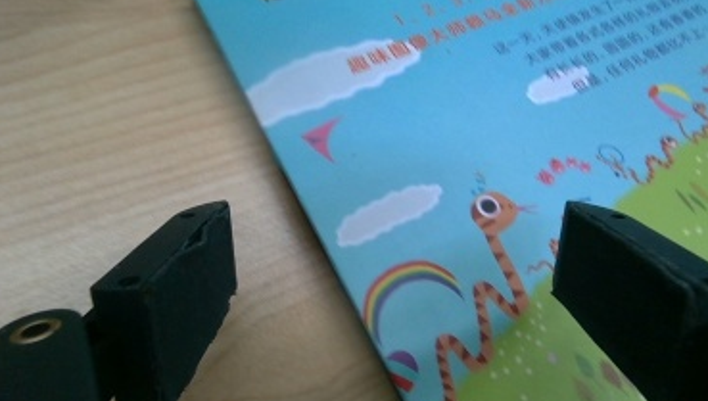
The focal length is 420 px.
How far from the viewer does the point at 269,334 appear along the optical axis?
0.106 m

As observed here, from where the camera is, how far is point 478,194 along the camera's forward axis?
4.63 inches

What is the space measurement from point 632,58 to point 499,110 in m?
0.055

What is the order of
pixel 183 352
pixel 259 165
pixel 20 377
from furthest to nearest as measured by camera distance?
pixel 259 165 > pixel 183 352 > pixel 20 377

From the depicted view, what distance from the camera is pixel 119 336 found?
2.41 inches

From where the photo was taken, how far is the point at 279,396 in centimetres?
9.9

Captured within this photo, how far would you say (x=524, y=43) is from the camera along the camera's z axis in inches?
5.59

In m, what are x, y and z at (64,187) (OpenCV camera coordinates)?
(-0.079, -0.004, 0.114)

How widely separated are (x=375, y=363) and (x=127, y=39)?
13.5 centimetres

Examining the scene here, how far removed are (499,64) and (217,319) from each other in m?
0.116

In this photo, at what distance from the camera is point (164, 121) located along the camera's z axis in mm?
131

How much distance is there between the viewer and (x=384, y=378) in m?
0.107

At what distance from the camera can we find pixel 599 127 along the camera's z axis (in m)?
0.129

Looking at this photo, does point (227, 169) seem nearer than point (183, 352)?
No

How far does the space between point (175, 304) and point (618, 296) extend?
75 millimetres

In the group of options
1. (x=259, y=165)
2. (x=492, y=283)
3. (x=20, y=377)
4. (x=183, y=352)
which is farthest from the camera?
(x=259, y=165)

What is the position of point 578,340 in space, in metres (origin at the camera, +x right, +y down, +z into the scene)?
(0.051, 0.032, 0.094)

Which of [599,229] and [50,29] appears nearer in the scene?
[599,229]

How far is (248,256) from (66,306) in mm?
44

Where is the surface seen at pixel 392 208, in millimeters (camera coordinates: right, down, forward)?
(11, 2, 115)

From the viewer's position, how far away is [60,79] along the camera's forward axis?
0.131 meters

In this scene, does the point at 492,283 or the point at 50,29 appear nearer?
the point at 492,283

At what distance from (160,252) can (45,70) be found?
102 mm
